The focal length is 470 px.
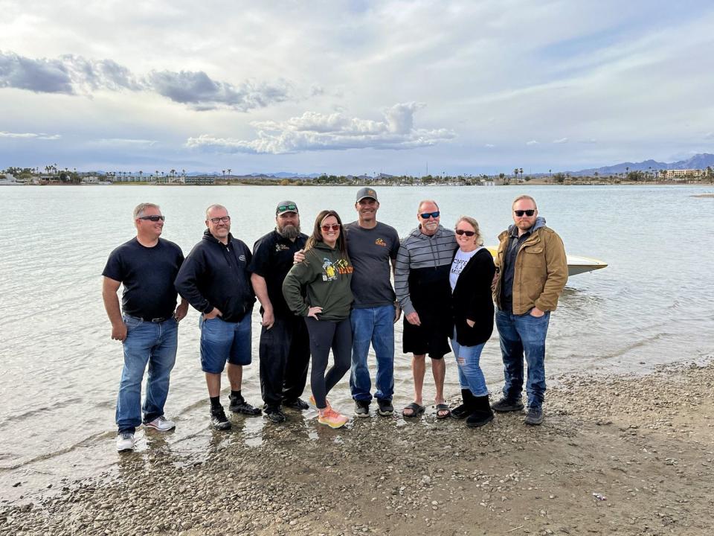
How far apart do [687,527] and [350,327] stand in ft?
10.4

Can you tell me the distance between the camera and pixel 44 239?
25234 mm

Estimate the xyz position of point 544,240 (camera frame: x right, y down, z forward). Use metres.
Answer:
(1.86, -0.27, 4.70)

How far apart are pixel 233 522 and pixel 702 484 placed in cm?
380

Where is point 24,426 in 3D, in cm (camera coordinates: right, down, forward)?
(-409, 195, 582)

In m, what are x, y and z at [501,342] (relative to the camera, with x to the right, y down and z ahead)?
(1.65, 0.85, 5.39)

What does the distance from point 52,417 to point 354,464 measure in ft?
14.0

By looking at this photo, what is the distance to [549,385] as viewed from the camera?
21.7ft

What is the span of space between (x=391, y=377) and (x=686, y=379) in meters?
4.47

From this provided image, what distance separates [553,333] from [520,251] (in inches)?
215

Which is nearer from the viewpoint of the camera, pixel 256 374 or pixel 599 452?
pixel 599 452

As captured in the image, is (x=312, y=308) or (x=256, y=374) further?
(x=256, y=374)

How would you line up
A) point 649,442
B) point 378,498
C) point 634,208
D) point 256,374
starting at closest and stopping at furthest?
point 378,498, point 649,442, point 256,374, point 634,208

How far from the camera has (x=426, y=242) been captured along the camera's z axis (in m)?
4.91

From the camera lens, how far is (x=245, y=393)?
6676 mm

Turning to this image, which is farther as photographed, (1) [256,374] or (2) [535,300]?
(1) [256,374]

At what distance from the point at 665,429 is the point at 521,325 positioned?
72.3 inches

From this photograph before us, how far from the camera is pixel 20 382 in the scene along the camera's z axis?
7.21 m

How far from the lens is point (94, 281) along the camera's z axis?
15.0 m

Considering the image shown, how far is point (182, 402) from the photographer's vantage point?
6.33 meters

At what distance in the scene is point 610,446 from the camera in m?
4.56

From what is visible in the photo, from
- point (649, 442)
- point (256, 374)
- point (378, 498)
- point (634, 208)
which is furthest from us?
point (634, 208)

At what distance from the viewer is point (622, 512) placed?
354 centimetres
